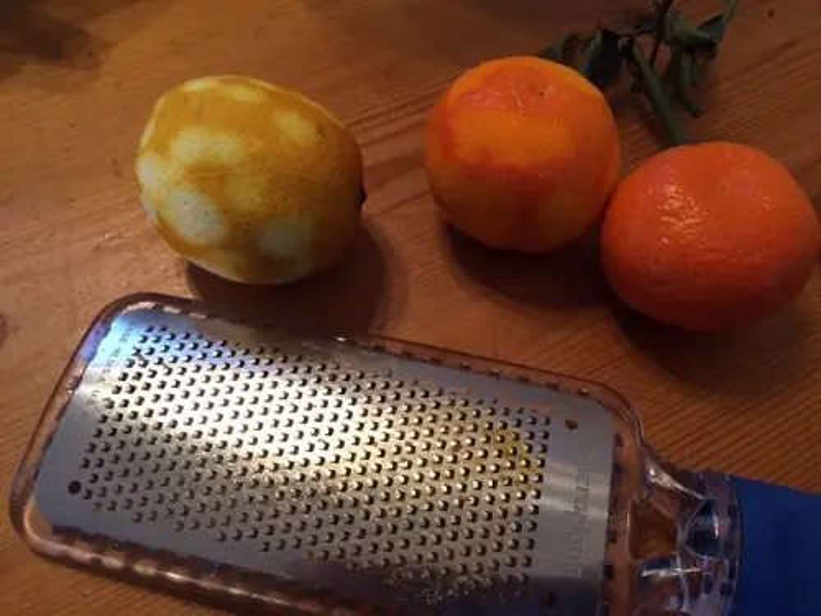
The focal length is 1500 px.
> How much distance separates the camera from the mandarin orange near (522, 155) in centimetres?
I'd estimate 43.2 cm.
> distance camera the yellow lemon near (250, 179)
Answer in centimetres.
It's roughly 42.4 cm from the lens.
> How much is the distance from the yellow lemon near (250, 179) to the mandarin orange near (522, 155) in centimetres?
Best guess: 7.9 cm.
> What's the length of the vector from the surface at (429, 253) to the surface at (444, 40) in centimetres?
9.4 cm or so.
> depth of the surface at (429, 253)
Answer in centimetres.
About 48.3 cm from the camera.
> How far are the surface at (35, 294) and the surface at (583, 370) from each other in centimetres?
About 17.3 cm apart.
